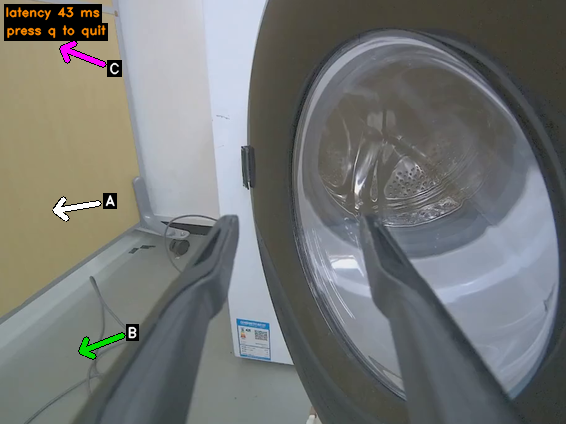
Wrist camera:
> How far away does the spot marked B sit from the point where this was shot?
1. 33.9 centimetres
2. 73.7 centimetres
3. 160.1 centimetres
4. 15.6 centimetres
2.
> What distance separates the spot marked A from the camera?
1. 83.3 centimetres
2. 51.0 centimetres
1.
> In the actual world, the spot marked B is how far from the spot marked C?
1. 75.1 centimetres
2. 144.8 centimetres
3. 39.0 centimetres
1.
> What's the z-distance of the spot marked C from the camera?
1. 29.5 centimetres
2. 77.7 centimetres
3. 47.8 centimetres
2.
